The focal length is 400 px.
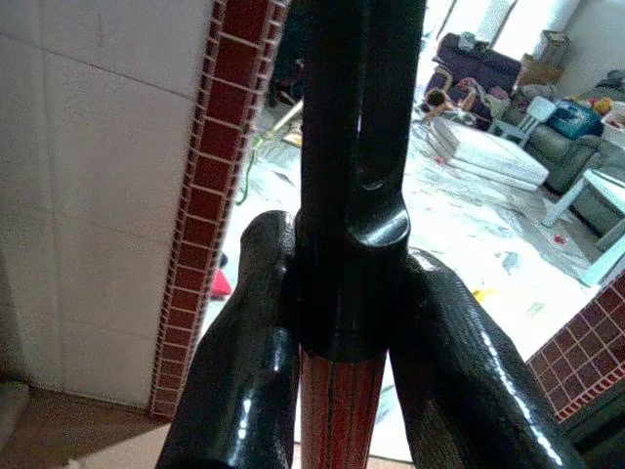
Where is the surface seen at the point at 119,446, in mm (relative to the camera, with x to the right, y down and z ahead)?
(-406, 444, 825)

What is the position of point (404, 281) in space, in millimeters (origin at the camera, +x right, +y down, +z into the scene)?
(17, 10, 78)

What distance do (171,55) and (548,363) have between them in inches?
42.68

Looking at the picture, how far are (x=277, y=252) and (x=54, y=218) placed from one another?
25.11 inches

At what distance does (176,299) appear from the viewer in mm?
675

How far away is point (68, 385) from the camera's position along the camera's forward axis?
85.6 centimetres

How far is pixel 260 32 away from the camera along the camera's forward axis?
426 millimetres

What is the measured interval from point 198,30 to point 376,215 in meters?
0.44

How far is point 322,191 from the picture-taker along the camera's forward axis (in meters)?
0.07

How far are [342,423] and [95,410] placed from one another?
37.91 inches

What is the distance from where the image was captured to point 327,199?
6.8 centimetres

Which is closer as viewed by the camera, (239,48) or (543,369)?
(239,48)

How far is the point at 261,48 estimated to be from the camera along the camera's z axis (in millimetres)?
436

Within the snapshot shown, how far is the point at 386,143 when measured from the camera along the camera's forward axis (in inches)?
2.54

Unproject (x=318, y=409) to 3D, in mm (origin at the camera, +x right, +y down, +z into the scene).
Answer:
(1, 42, 95)

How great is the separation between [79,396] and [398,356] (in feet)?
3.32

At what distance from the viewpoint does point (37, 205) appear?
0.58 meters

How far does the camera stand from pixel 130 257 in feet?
2.06

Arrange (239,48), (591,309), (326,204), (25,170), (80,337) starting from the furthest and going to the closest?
(591,309)
(80,337)
(25,170)
(239,48)
(326,204)

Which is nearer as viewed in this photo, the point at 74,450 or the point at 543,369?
the point at 74,450

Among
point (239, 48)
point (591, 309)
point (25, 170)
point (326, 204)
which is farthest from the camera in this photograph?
point (591, 309)

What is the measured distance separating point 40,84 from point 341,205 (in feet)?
1.80
